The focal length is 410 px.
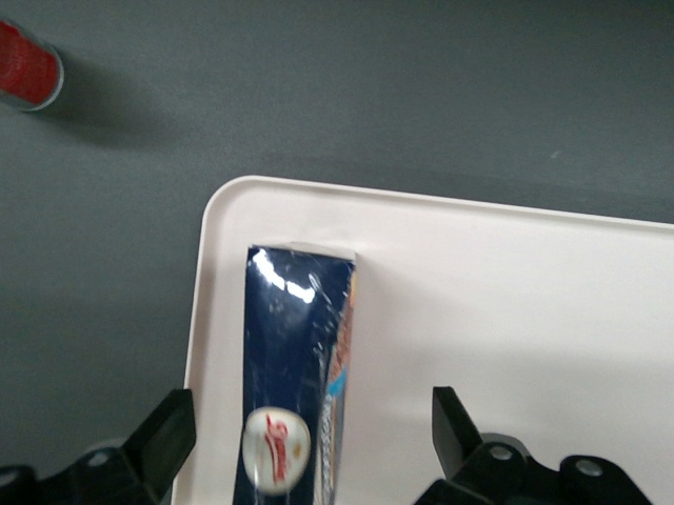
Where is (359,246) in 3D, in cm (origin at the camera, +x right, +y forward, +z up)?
(1.5, 31.0, 0.9)

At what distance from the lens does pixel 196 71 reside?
0.30 meters

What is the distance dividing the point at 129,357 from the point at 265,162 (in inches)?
7.34

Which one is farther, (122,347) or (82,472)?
(122,347)

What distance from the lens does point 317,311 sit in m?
0.20

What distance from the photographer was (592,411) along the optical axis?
31.5 cm

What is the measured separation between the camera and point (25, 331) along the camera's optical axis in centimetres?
31.8

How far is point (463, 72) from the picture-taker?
30.2 centimetres

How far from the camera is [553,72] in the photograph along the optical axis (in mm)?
301

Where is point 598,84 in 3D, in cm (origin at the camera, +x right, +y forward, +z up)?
(19.2, 30.1, 12.9)

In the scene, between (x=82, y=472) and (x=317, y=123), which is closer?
(x=82, y=472)

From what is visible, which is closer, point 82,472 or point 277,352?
point 82,472

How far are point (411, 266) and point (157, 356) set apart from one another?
0.687ft

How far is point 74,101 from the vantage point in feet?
1.00

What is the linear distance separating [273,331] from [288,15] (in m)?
0.24

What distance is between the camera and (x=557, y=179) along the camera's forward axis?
306mm

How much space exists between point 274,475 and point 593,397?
0.844 feet
